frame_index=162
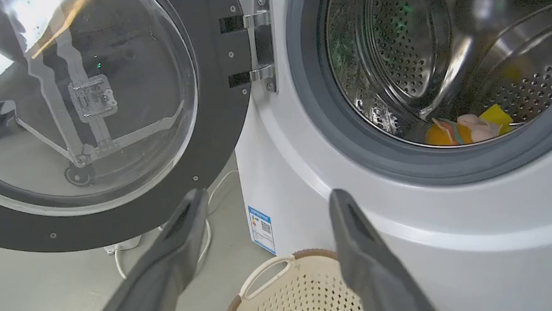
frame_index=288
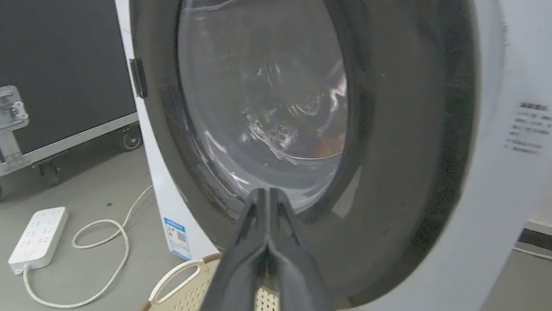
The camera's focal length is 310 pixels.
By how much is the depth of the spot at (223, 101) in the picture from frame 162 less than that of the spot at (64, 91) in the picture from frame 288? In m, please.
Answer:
0.571 m.
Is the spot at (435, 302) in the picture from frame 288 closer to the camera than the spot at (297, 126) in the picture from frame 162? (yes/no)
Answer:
Yes.
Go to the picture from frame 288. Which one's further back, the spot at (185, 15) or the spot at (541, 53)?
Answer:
The spot at (185, 15).
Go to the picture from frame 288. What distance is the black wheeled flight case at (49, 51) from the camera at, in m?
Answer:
0.954 m.
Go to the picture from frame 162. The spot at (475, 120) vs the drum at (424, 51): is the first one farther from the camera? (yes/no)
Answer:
No.
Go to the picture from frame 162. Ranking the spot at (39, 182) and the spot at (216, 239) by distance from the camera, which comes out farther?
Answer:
The spot at (216, 239).
